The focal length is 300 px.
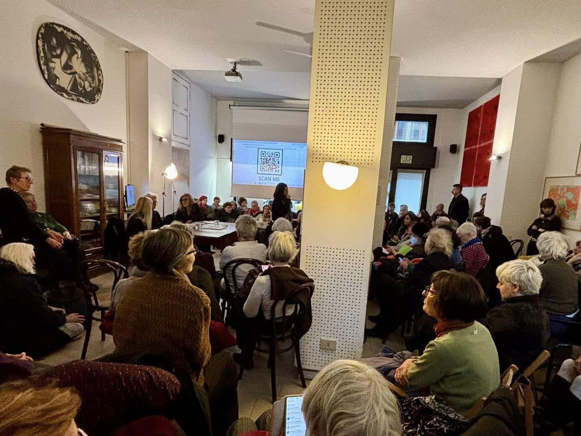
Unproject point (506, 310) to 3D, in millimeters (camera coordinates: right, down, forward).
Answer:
(1228, 521, 1641)

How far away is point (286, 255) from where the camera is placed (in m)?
2.14

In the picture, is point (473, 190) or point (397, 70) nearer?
point (397, 70)

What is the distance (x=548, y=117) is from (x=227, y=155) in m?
7.55

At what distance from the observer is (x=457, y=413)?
1.05 metres

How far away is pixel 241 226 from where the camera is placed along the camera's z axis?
2.75 metres

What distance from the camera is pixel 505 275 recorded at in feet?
5.53

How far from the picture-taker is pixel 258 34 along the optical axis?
4.15m

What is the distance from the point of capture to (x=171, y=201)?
6.64m

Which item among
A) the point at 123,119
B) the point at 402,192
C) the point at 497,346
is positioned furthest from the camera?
the point at 402,192

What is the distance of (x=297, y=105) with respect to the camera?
27.6 ft

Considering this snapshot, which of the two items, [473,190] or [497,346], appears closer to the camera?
[497,346]

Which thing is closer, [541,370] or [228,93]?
[541,370]

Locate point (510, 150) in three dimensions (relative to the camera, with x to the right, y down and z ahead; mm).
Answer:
(3768, -1154, 4896)

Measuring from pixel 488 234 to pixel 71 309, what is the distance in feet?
15.7

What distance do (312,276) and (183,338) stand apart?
1.22m

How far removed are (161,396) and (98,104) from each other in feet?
17.2

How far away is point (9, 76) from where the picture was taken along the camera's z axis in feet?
11.2

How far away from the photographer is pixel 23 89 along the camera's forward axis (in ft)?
11.8

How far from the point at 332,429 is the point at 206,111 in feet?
28.4

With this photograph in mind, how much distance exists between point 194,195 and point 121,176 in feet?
10.2

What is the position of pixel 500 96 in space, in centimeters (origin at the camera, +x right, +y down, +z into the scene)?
(398, -229, 539)

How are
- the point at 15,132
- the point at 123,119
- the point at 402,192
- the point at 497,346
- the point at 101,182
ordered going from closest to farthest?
the point at 497,346 → the point at 15,132 → the point at 101,182 → the point at 123,119 → the point at 402,192
